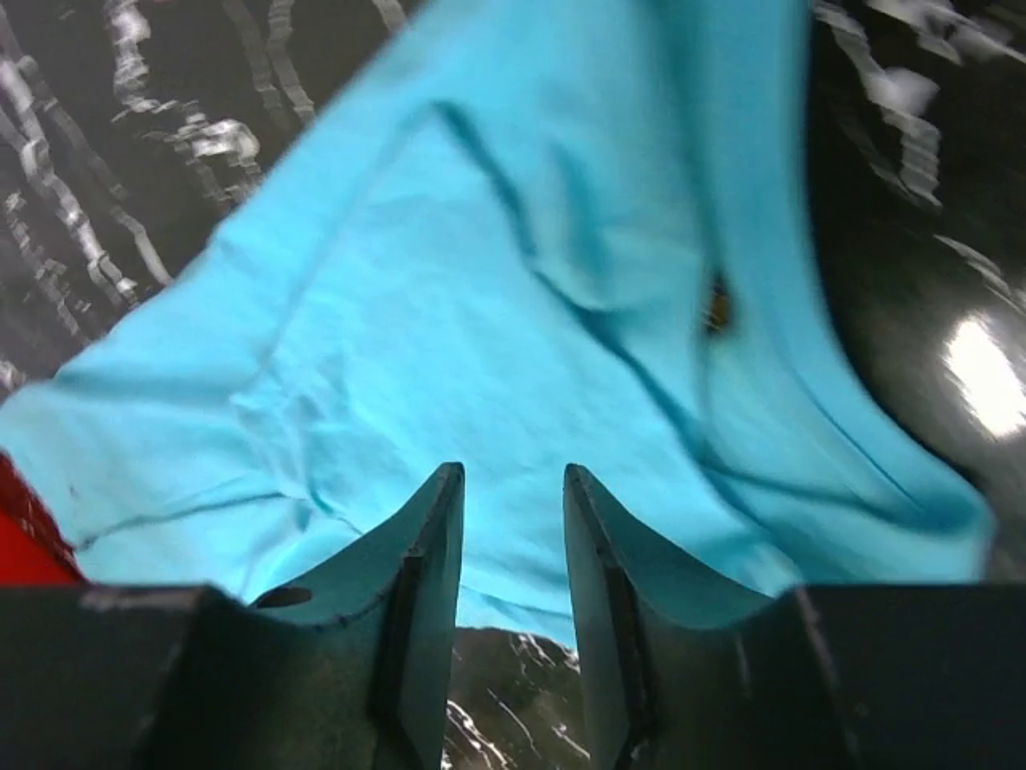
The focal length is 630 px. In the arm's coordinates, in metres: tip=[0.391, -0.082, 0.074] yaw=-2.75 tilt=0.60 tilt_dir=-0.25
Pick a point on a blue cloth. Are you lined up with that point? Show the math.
Blue cloth: at (468, 273)
Where the gripper would land, going straight down: (598, 377)
Gap right in the image ≈ -0.043 m
Gap up in the image ≈ 0.026 m
Image right, in the arm's axes = (cos(yaw), sin(yaw)) = (cos(-2.75), sin(-2.75)) = (-0.924, -0.382)
Image up, in the arm's axes = (-sin(yaw), cos(yaw)) = (0.382, -0.924)
Move = gap right * image right + gap up * image up = -0.043 * (-0.924, -0.382) + 0.026 * (0.382, -0.924) = (0.050, -0.008) m
Target = tip + move = (0.391, -0.082) + (0.050, -0.008) = (0.441, -0.090) m
Distance to move = sqrt(0.050^2 + (-0.008)^2) = 0.051 m
Lined up (within 0.02 m)? 0.051 >= 0.02, so no
